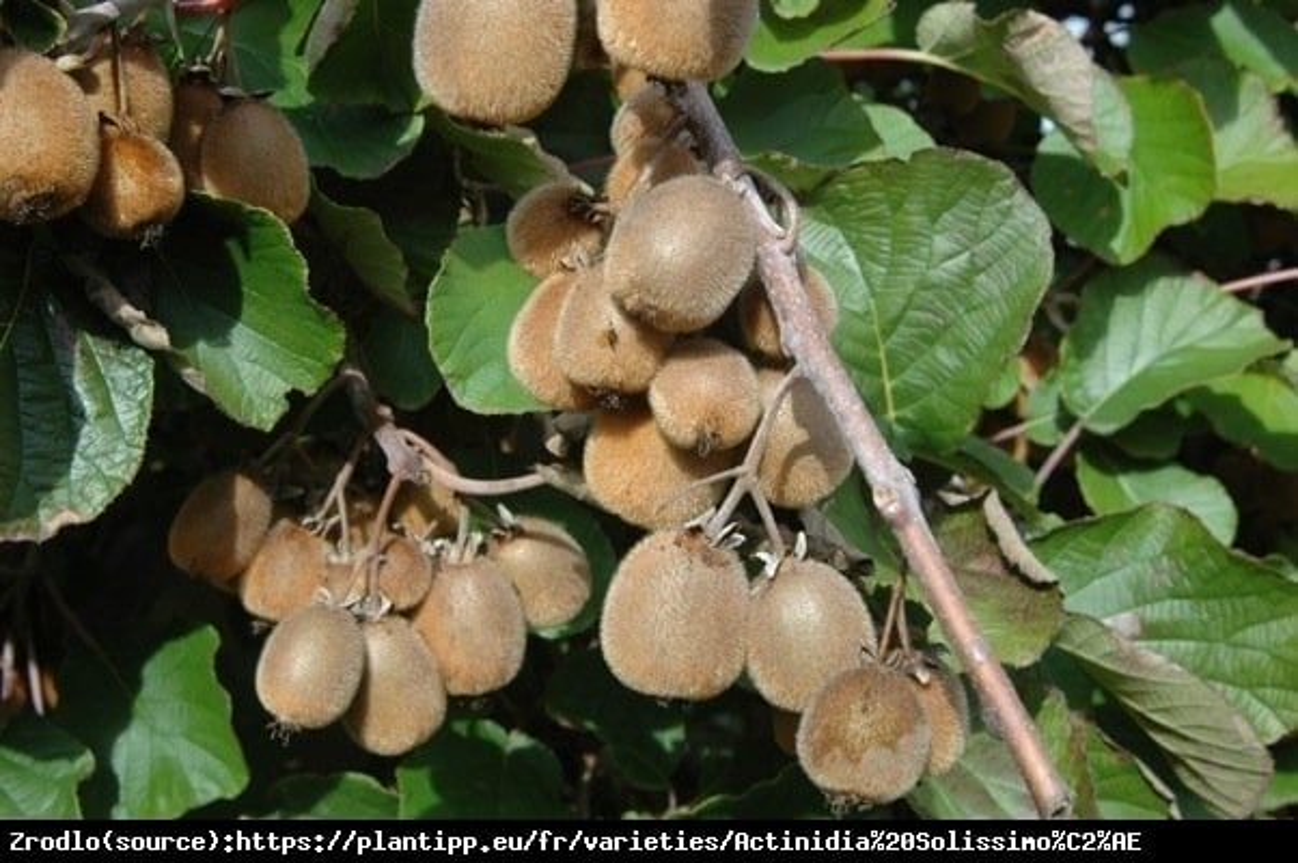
[request] From this vantage point, how far off is the brown fuzzy kiwi at pixel (x=675, y=618)?
[reply] roughly 32.4 inches
[request] At what distance from the camera does the cluster of kiwi fruit at pixel (x=376, y=603) appear?
[reply] roughly 36.9 inches
[request] what depth is the vine stem at pixel (x=885, y=471) at
[reply] roughly 30.1 inches
[request] I'm checking: the green leaf at pixel (x=930, y=283) further than 80 inches from the camera? Reply YES or NO.
[reply] NO
[request] Which is further off, pixel (x=714, y=637) or pixel (x=361, y=370)?
[reply] pixel (x=361, y=370)
